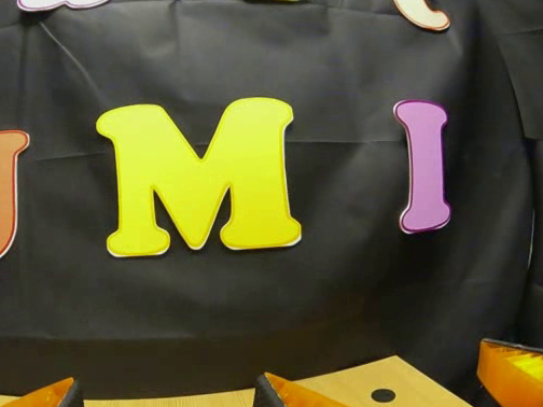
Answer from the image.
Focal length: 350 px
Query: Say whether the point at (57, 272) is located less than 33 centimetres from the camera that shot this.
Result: No
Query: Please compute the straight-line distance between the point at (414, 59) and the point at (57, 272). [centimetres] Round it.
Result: 90 centimetres
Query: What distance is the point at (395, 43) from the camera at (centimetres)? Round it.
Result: 70 centimetres
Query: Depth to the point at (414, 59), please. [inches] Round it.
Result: 28 inches
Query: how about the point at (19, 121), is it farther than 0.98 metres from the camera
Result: No
